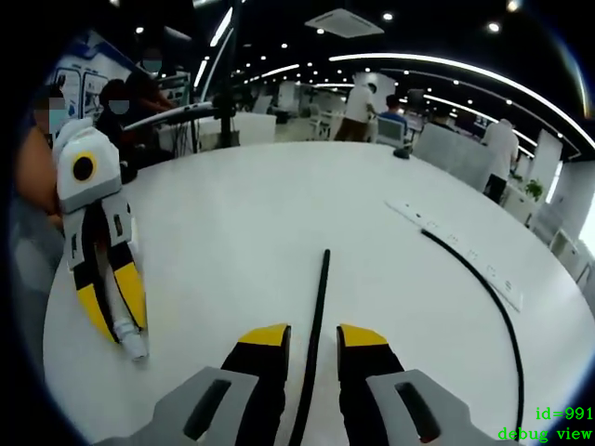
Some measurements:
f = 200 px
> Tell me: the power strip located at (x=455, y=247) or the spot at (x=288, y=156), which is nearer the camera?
power strip located at (x=455, y=247)
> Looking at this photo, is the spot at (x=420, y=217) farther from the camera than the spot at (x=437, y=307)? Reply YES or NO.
YES.
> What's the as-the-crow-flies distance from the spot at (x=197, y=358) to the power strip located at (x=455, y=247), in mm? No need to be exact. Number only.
349
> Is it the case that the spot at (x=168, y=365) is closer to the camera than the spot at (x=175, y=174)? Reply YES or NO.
YES.
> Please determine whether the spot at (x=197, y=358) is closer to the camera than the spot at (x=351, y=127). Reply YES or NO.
YES.
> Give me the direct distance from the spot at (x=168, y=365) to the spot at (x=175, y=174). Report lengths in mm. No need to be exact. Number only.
409
